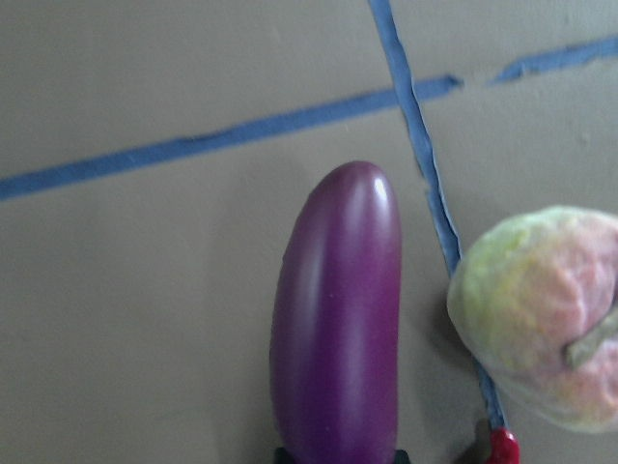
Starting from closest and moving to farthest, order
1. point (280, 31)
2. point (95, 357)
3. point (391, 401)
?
point (391, 401) → point (95, 357) → point (280, 31)

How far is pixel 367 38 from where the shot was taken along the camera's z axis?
8.87 inches

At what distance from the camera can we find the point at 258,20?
224 mm

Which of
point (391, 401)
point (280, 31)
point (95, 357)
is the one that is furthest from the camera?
point (280, 31)

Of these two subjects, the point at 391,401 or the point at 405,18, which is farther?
the point at 405,18

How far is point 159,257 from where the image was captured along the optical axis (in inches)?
8.18

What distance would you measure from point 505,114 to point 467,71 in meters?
0.029

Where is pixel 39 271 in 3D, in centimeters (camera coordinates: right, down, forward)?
(-12.3, 1.7, 20.5)

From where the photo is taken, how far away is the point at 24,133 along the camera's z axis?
212mm

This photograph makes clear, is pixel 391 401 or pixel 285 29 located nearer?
pixel 391 401

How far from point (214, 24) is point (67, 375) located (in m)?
0.179

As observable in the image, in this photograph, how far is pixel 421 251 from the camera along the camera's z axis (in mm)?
213

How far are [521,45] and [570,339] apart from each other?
0.518 feet

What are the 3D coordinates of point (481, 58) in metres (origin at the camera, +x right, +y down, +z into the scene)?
(0.087, -0.089, 0.227)

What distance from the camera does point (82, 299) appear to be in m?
0.204

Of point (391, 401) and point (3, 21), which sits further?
point (3, 21)

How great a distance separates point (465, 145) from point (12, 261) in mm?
221

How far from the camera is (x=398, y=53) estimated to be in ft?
0.738

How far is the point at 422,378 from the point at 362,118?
0.126 meters

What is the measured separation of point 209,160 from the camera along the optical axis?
21.5cm

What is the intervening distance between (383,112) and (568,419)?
15.0cm

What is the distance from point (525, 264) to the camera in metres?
0.149

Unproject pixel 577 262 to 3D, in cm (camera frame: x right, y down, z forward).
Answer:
(8.7, 0.9, 14.5)
